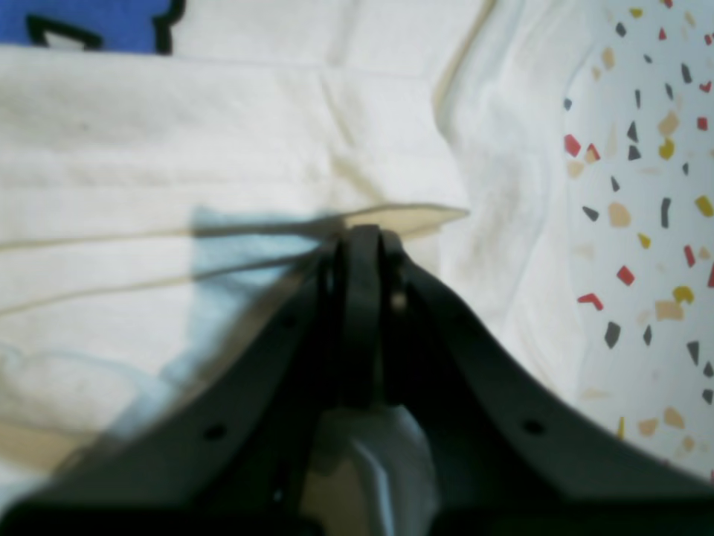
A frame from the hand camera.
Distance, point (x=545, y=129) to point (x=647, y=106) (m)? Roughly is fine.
0.07 m
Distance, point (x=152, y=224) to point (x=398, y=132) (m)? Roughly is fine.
0.08 m
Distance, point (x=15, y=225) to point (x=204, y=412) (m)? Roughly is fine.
0.08 m
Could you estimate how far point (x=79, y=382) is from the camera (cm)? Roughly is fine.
10 cm
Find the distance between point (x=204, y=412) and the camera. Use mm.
62 mm
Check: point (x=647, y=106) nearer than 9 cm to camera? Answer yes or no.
No
